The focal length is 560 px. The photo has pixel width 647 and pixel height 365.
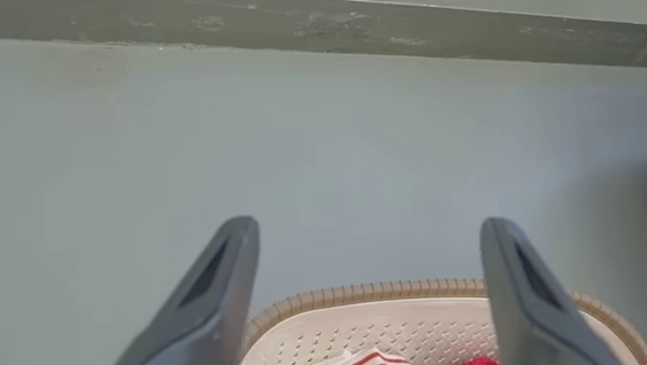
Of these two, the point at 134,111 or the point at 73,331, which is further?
the point at 134,111

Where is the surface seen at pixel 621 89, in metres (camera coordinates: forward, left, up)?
(0.696, -0.380, 0.119)

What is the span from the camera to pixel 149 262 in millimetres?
465

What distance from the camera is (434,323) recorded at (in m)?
0.377

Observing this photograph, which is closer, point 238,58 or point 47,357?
point 47,357

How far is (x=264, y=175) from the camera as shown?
0.531 m

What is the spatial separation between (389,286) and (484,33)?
1.341ft

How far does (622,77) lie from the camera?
27.92 inches

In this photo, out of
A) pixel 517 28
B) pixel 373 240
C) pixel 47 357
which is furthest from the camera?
pixel 517 28

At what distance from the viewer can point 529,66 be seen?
2.253 feet

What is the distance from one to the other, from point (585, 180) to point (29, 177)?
1.816ft

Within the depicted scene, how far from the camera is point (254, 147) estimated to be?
1.794 ft

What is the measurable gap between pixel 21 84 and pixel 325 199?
1.004ft

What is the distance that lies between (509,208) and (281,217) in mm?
233

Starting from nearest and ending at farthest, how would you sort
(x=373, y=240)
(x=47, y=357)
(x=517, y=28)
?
(x=47, y=357) < (x=373, y=240) < (x=517, y=28)

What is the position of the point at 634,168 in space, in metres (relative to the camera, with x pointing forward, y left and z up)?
(0.624, -0.358, 0.016)

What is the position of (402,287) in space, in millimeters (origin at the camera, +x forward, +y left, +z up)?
(342, -49, -65)

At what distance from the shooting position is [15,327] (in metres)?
0.419

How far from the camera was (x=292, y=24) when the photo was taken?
23.44 inches

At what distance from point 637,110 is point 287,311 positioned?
572 mm

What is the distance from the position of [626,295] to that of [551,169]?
0.152m

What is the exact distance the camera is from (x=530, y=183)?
0.584m

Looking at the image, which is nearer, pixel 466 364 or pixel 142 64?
pixel 466 364
